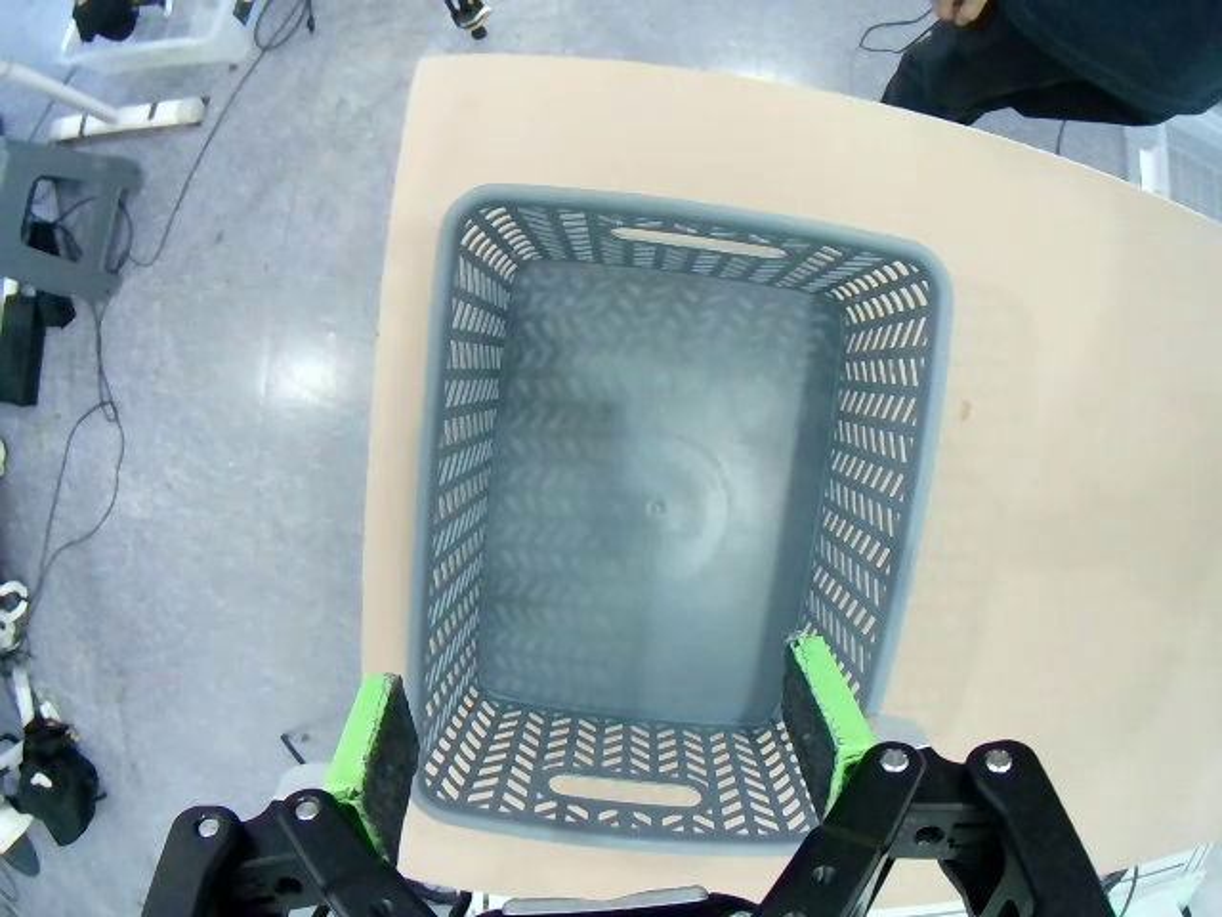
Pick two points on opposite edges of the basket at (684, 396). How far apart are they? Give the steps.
Physical size ≈ 22.0 cm
Edges: (422, 499), (914, 548)
Size in pixels = √((914 - 422)² + (548 - 499)²) = 494 px
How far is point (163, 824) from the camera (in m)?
1.471
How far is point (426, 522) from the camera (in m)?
0.297
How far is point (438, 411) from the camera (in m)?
0.291
